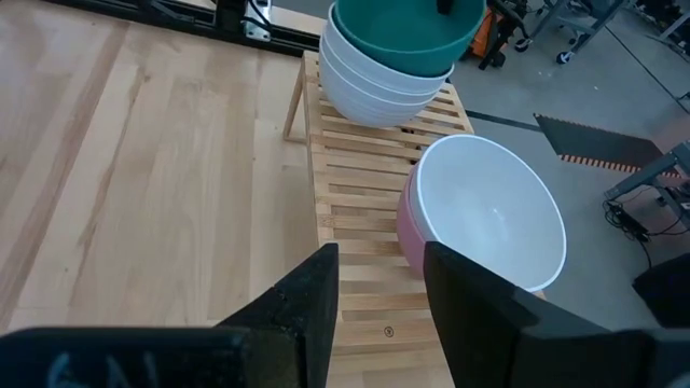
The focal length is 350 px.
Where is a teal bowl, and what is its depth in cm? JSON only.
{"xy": [415, 39], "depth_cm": 41.7}
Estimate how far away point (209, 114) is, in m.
0.587
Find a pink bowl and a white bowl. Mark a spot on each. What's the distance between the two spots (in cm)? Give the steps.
Pink bowl: pixel (411, 238), depth ~ 29.2 cm
White bowl: pixel (482, 204), depth ~ 35.0 cm
Offset in the image plane ~ 8.7 cm
Depth offset = 35.0 - 29.2 = 5.8 cm
Total distance = sqrt(offset in the image plane**2 + depth offset**2) = sqrt(8.7**2 + 5.8**2) = 10.5 cm
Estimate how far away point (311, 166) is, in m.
0.380
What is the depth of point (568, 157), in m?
2.555
